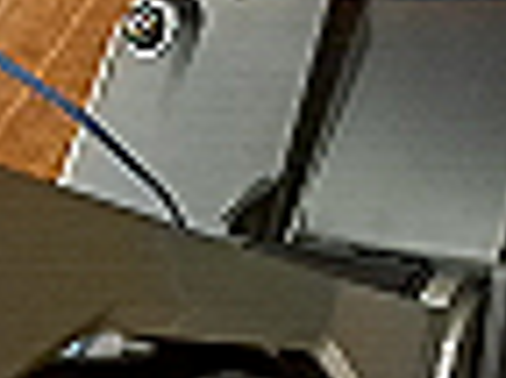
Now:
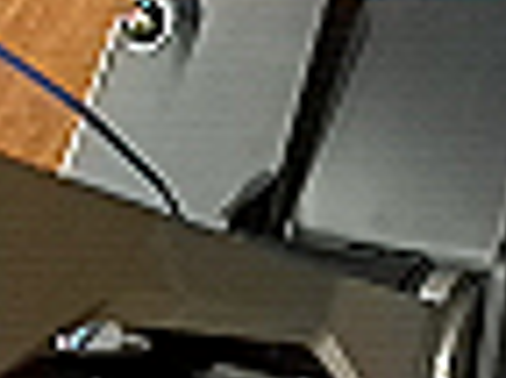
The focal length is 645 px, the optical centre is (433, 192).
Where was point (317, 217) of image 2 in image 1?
[317, 223]
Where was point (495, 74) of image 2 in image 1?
[496, 80]
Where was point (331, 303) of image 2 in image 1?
[332, 310]
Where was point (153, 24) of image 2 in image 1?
[152, 32]
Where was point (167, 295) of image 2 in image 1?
[172, 296]
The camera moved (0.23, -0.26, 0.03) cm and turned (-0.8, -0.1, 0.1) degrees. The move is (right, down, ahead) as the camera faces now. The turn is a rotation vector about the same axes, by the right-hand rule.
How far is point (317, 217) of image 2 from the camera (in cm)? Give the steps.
Match in image 1: (317, 223)
Lens distortion: small
Corrected for the turn = (317, 223) rotated by (0.8, 0.1, -0.1) degrees = (318, 214)
Parallax in y = 214 - 217 = -3 px, too small to triangulate
Estimated depth ≈ 51.3 cm
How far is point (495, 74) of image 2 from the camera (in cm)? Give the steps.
Match in image 1: (496, 80)
Lens distortion: small
Corrected for the turn = (496, 80) rotated by (0.8, 0.1, -0.1) degrees = (497, 71)
Parallax in y = 71 - 74 = -3 px, too small to triangulate
Estimated depth ≈ 48.6 cm
